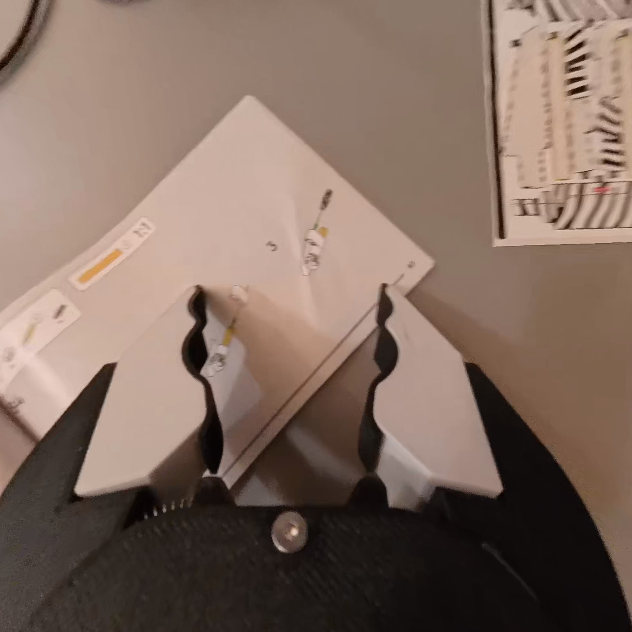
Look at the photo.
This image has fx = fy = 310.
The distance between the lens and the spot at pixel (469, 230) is 161 millimeters.
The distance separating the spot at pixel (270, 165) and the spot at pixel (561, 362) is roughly 172 millimeters.
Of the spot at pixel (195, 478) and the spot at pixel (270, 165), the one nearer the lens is the spot at pixel (195, 478).
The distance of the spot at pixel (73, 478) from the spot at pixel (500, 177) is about 203 millimeters.
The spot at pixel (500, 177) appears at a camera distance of 164 millimeters.
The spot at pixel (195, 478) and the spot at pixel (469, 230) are 160 millimeters apart.
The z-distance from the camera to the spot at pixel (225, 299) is 147 millimeters.
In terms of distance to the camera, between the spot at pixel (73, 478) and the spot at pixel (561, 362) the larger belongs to the spot at pixel (561, 362).
